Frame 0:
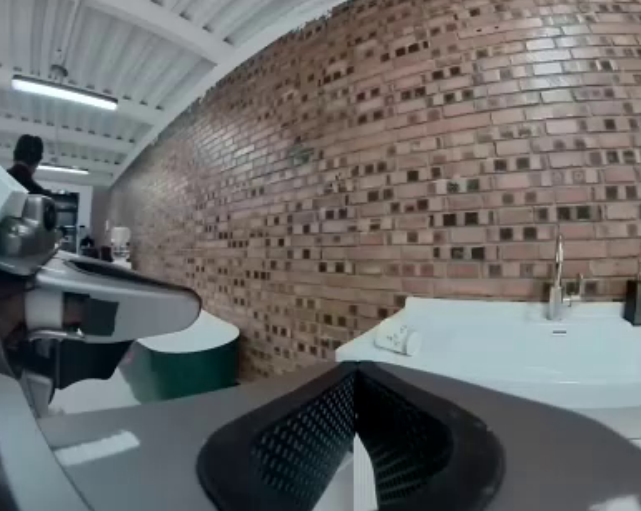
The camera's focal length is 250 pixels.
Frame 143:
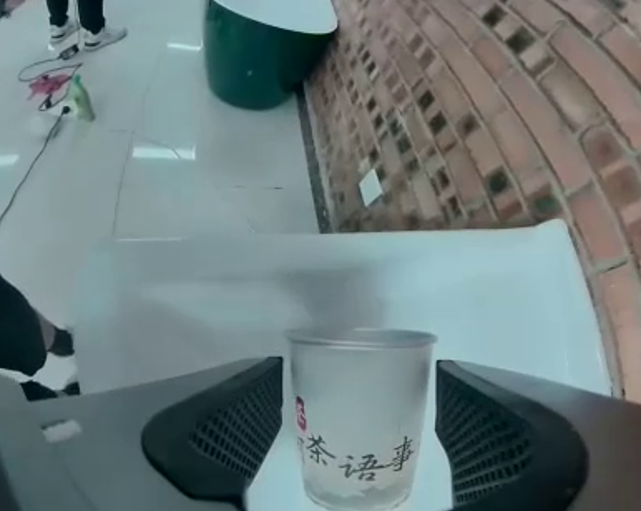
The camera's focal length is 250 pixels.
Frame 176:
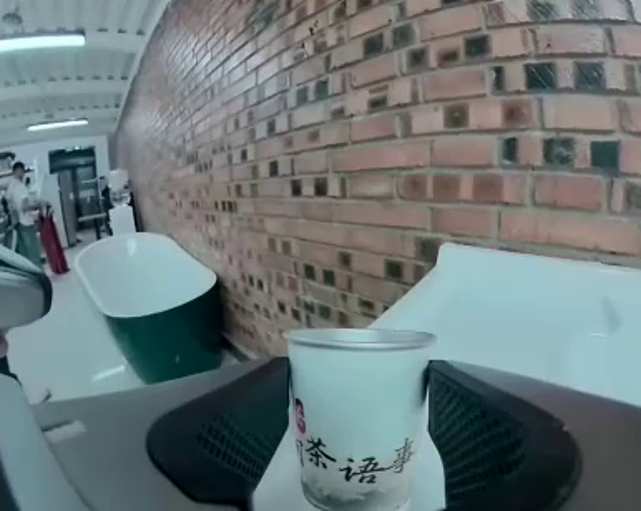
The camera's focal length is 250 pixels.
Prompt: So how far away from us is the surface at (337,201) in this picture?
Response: 0.584 m.

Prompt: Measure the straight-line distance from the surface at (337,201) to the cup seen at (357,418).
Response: 0.534 m.

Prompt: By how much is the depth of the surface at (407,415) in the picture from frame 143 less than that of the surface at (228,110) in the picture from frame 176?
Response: 0.751 m.

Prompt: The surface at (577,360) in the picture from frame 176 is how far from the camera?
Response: 0.169 m.

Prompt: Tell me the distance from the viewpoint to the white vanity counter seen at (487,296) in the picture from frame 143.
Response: 0.208 m.

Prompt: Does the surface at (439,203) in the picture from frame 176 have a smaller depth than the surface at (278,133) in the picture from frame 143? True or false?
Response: True.

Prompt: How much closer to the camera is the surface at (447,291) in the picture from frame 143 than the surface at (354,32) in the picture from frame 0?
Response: 0.842 m.

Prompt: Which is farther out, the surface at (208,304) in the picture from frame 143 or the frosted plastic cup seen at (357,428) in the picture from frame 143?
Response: The surface at (208,304) in the picture from frame 143.

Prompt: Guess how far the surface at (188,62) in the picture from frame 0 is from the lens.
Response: 2.053 m.

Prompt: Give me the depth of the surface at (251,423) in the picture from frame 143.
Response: 0.077 m.

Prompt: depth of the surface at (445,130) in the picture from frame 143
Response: 0.457 m.

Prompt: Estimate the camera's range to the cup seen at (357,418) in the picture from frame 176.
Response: 0.086 m.

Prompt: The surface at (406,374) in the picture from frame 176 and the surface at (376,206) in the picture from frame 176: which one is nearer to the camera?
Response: The surface at (406,374) in the picture from frame 176.

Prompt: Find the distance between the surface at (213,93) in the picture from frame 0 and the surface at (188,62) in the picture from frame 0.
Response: 0.752 m.

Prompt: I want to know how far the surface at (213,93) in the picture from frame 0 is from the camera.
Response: 1.877 m.

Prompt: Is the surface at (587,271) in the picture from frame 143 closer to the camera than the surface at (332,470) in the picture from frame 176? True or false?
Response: False.

